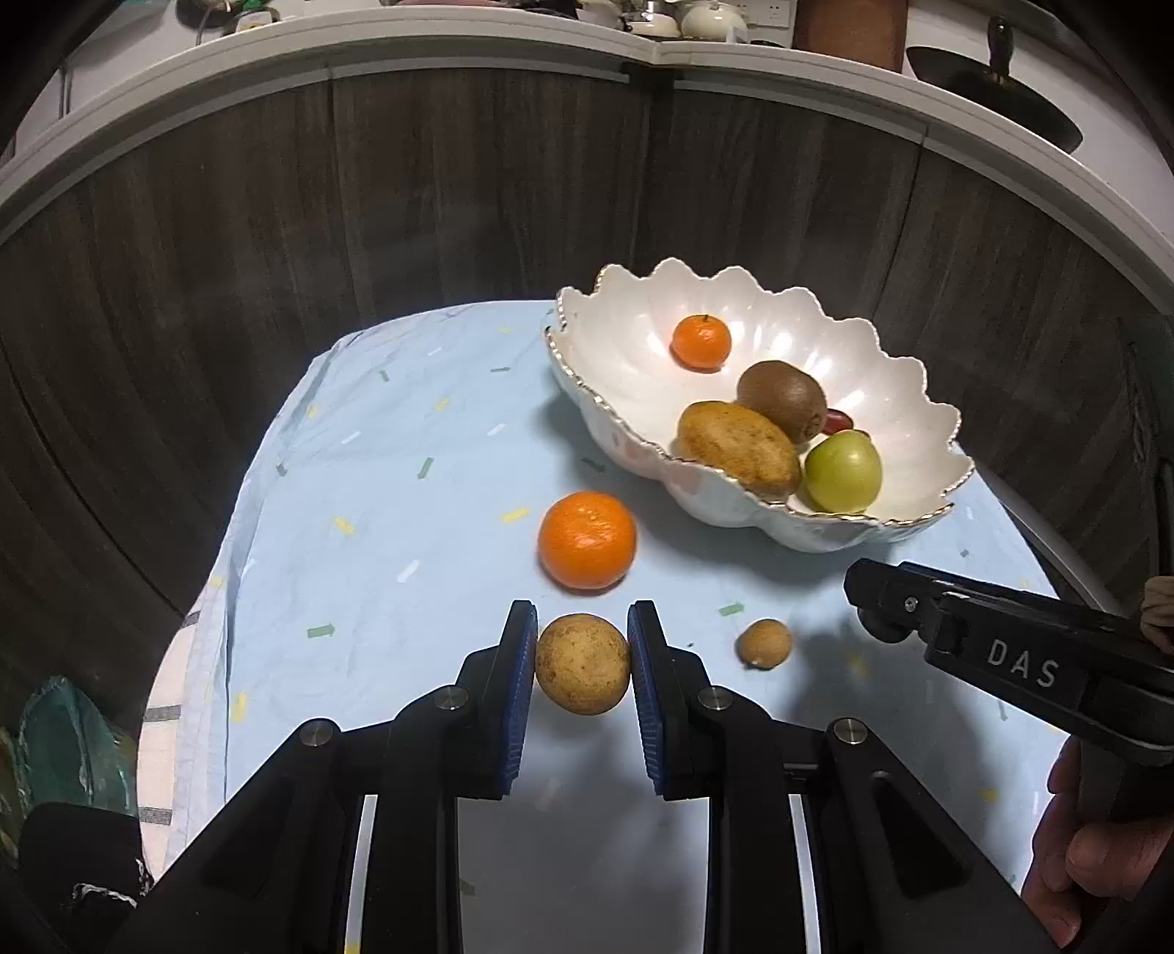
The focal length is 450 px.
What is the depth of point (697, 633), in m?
0.191
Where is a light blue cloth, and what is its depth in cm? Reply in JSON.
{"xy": [368, 564], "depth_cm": 20.1}
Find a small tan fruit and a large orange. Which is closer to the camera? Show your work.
Small tan fruit: pixel (580, 660), depth ≈ 10.4 cm
Large orange: pixel (588, 531), depth ≈ 18.8 cm
Depths: 10.4 < 18.8
Closer: small tan fruit
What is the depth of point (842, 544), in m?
0.175
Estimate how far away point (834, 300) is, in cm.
44.4
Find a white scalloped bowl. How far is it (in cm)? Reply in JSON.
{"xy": [613, 362], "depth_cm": 30.8}
